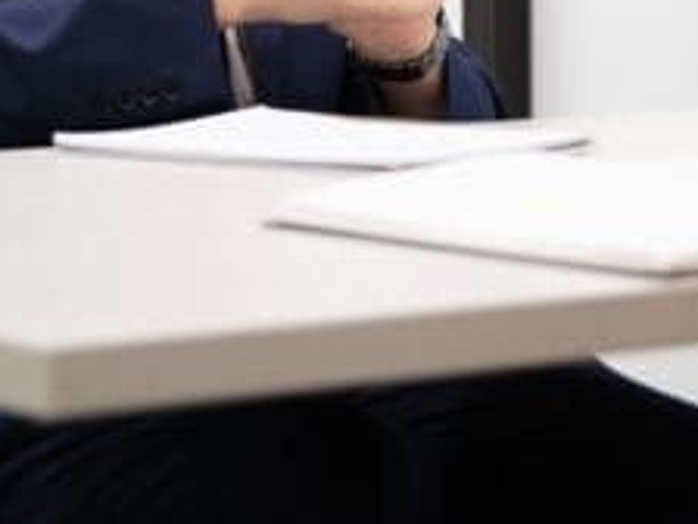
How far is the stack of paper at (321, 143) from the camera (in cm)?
265.8
